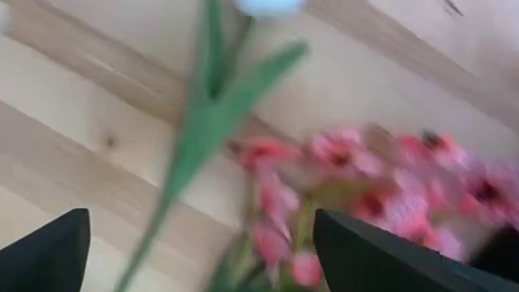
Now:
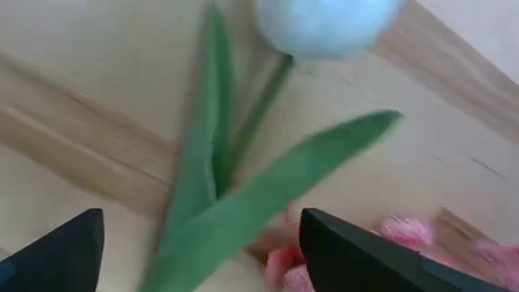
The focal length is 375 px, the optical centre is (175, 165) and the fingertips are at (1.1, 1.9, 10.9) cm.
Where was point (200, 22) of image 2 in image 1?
[201, 0]
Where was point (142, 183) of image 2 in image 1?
[166, 101]
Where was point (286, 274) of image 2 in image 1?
[255, 162]
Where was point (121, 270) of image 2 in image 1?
[152, 160]
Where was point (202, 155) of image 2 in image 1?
[202, 81]
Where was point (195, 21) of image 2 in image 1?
out of view
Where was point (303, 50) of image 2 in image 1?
[256, 13]
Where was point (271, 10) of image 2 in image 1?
out of view
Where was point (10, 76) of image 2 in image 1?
[94, 38]
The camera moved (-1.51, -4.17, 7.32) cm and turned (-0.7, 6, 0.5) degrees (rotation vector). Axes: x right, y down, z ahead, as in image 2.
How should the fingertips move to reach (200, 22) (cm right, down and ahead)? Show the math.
Match in image 1: (201, 0)
Lens distortion: small
Corrected for the turn = (201, 0) rotated by (0.7, -6, -0.5) degrees = (160, -5)
Disparity in x = 160 - 200 = -40 px
Pixels from centre = 160 - 175 = -15 px
Depth = (focal length * move right - pixels from centre * move ahead) / disparity = (375 * (-1.51) - (-15) * 7.32) / (-40) = (-566.25 - (-109.8)) / (-40) = -456.45 / (-40) = 11.4 cm
Right of the camera = (x - centre x) * depth / focal length = (200 - 175) * 11.4 / 375 = 0.8 cm
Down from the camera = (y - centre y) * depth / focal length = (22 - 165) * 11.4 / 375 = -4.3 cm
Offset = (right, down, depth) - fingertips = (0.8, -4.3, 11.4) - (1.1, 1.9, 10.9) = (-0.3, -6.2, 0.5) cm
Would the fingertips close on that exact spot? no
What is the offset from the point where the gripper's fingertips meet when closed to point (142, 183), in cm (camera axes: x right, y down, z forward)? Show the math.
Match in image 1: (166, 101)
Lens distortion: small
Corrected for the turn = (166, 101) rotated by (0.7, -6, -0.5) degrees = (126, 96)
Disparity in y = 96 - 183 = -87 px
Pixels from centre = 96 - 165 = -69 px
Depth = (focal length * move down - pixels from centre * move ahead) / disparity = (375 * (-4.17) - (-69) * 7.32) / (-87) = (-1563.75 - (-505.08)) / (-87) = -1058.67 / (-87) = 12.2 cm
Right of the camera = (x - centre x) * depth / focal length = (142 - 175) * 12.2 / 375 = -1.1 cm
Down from the camera = (y - centre y) * depth / focal length = (183 - 165) * 12.2 / 375 = 0.6 cm
Offset = (right, down, depth) - fingertips = (-1.1, 0.6, 12.2) - (1.1, 1.9, 10.9) = (-2.2, -1.3, 1.3) cm
Would the fingertips close on that exact spot? no
